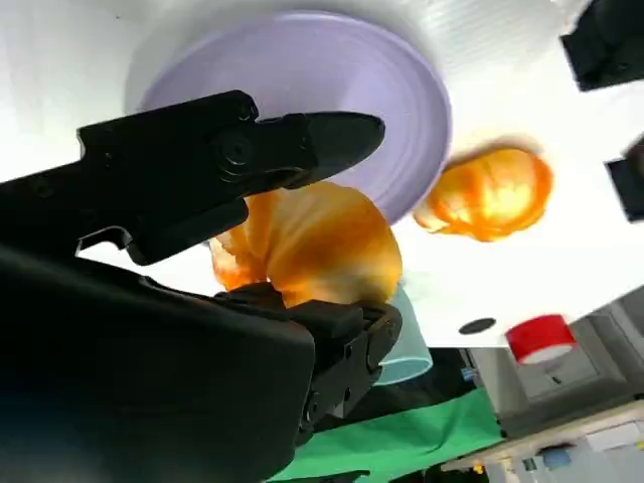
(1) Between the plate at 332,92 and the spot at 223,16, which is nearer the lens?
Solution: spot at 223,16
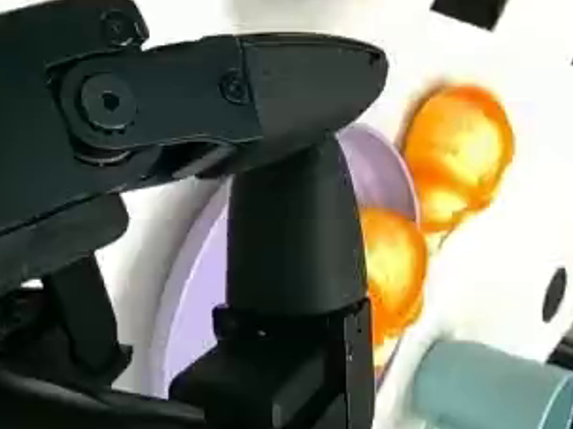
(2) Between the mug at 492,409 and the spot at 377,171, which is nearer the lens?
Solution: spot at 377,171
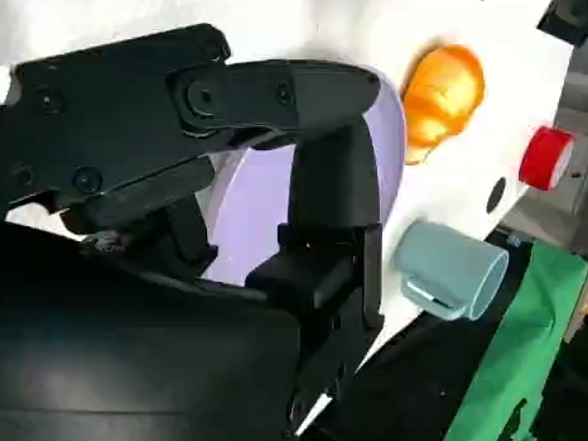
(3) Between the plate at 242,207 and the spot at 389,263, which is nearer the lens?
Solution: plate at 242,207
